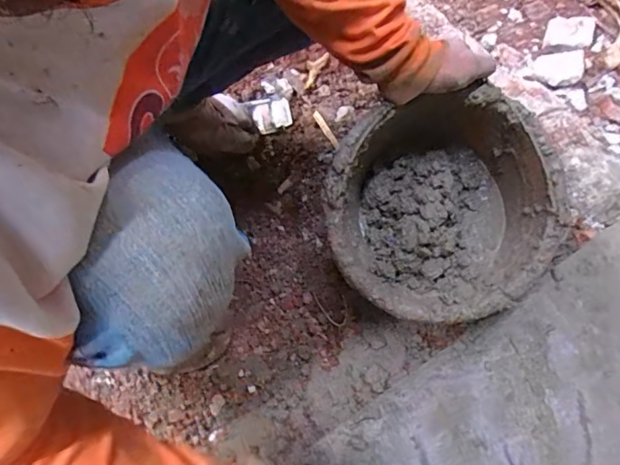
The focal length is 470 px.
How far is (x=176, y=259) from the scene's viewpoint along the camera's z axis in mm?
235

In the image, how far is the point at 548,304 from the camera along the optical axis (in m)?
0.585

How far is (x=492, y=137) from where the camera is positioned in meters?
0.547

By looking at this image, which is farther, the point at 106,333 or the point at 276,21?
the point at 276,21

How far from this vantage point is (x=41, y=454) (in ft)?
1.008

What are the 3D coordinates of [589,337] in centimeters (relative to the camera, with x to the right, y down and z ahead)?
(33.8, 12.7, 56.3)

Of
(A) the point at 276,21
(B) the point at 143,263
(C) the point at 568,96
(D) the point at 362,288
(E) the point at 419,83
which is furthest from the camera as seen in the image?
(C) the point at 568,96

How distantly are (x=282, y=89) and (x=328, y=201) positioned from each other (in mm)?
357

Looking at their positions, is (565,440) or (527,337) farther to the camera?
(527,337)

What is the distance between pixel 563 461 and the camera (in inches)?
19.86

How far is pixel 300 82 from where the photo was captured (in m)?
0.805

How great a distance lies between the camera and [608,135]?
74.1 cm

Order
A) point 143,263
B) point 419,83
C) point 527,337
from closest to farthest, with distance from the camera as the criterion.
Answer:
point 143,263
point 419,83
point 527,337

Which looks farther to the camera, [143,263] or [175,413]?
[175,413]

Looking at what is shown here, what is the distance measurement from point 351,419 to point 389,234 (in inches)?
8.84

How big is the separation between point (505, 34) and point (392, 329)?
1.993 ft

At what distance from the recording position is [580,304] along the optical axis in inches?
22.98

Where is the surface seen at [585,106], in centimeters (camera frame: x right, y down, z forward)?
(45.3, -20.7, 76.4)

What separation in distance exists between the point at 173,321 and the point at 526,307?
0.487 meters

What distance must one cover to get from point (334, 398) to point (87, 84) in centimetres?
46.6

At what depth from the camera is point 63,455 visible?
1.047 feet

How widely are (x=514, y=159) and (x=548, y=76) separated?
35.4cm

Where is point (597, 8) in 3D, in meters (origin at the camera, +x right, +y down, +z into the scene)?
(0.516, -0.403, 0.837)
